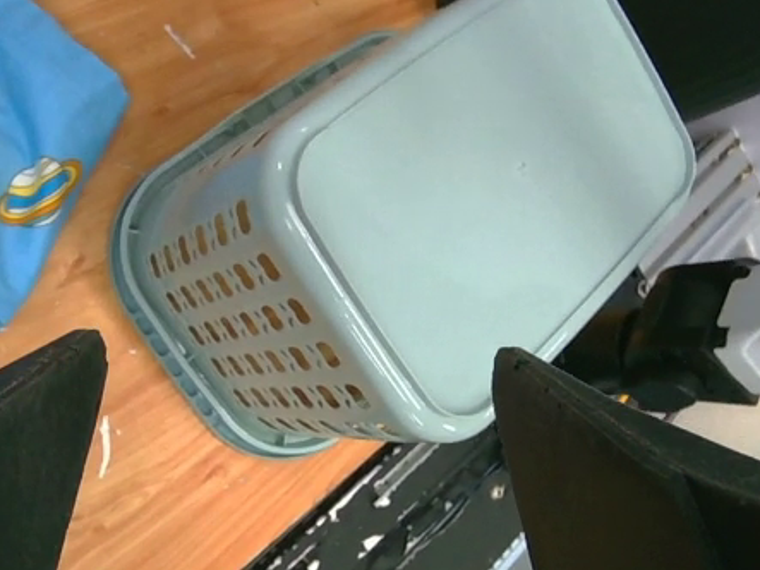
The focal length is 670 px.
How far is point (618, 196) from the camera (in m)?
0.326
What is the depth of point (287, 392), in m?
0.326
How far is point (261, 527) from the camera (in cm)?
41.0
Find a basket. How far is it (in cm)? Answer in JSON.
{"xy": [422, 208], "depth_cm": 27.4}
